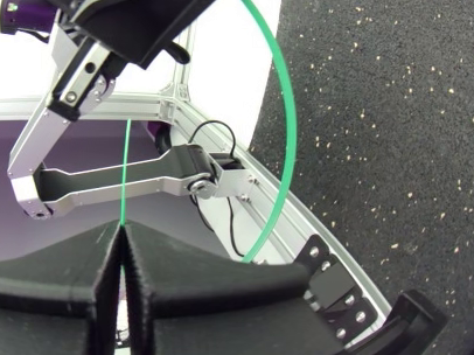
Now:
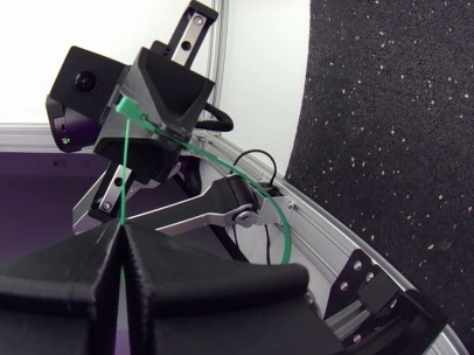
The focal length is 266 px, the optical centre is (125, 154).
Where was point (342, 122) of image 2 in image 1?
[309, 98]
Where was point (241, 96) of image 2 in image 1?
[210, 63]
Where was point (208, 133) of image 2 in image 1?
[177, 99]
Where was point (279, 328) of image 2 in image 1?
on the gripper
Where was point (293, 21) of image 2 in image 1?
out of view
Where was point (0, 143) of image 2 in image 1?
out of view
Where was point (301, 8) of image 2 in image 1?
out of view
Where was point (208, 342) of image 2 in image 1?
on the gripper
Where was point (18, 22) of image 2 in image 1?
out of view
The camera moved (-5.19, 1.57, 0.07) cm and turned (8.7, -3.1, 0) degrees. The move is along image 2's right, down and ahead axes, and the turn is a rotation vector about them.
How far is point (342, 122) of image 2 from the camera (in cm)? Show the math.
Match in image 1: (309, 98)
Lens distortion: too large to triangulate
Depth ≈ 30.9 cm
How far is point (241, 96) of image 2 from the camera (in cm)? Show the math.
Match in image 1: (210, 63)
Lens distortion: too large to triangulate
Depth ≈ 63.1 cm
